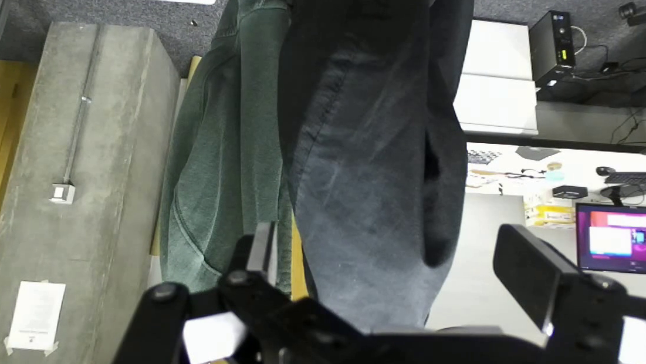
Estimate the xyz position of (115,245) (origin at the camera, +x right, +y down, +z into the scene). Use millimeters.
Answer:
(-1029, 313, 1940)

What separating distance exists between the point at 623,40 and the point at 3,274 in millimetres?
3350

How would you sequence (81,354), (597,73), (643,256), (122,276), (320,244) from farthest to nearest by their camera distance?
1. (597,73)
2. (643,256)
3. (122,276)
4. (81,354)
5. (320,244)

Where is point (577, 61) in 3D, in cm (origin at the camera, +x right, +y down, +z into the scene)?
(146.5, -69.4, 240.2)

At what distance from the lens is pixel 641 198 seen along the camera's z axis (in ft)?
7.968

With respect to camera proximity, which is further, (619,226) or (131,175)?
(619,226)

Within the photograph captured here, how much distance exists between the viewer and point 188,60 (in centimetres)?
256.0

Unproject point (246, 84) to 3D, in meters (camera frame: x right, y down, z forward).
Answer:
(-0.083, -0.105, 0.431)

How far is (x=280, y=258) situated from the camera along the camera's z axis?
1.343 ft

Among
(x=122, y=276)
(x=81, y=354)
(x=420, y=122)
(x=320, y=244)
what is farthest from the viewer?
(x=122, y=276)

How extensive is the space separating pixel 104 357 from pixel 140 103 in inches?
51.42

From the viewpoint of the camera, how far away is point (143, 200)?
7.350 feet

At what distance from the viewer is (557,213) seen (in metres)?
2.503

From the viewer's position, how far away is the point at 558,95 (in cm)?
270.8

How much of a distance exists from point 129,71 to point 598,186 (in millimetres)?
2651

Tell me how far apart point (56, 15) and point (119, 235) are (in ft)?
4.248

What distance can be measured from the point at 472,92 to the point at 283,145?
1980 mm

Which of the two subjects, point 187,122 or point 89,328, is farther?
point 89,328

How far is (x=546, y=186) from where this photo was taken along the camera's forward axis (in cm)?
234.9

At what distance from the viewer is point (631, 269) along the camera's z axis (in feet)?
7.219

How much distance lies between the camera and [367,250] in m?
0.186

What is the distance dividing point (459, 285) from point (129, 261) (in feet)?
6.384

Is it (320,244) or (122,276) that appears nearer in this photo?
(320,244)
